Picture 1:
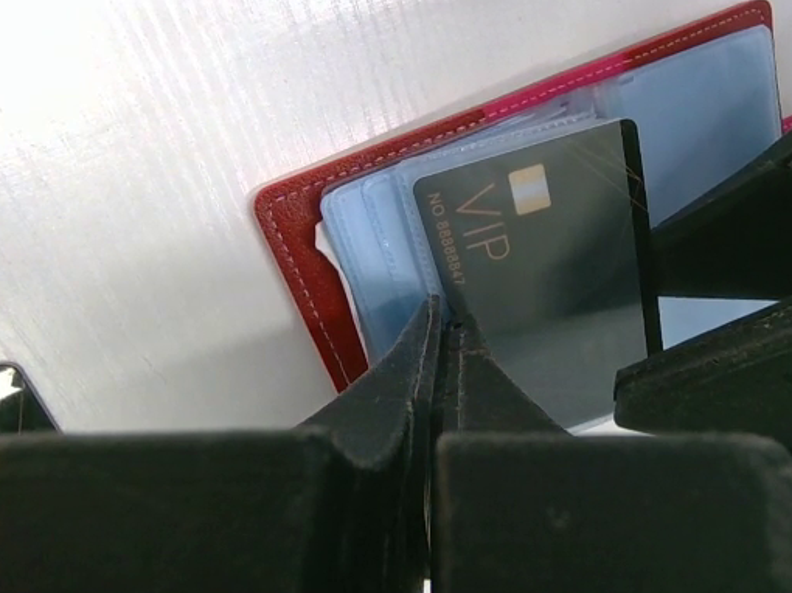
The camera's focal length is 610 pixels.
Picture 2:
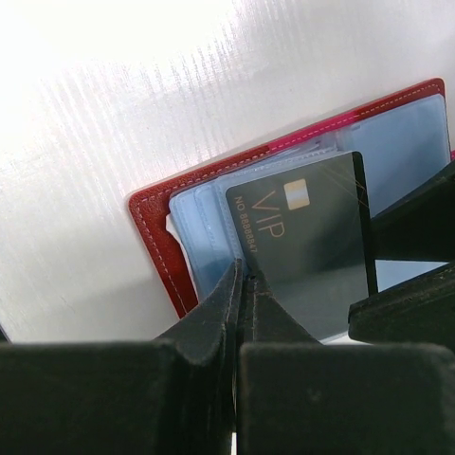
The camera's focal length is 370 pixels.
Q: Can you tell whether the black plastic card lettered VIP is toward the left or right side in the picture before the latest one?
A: right
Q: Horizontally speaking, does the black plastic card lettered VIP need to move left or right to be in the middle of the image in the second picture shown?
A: left
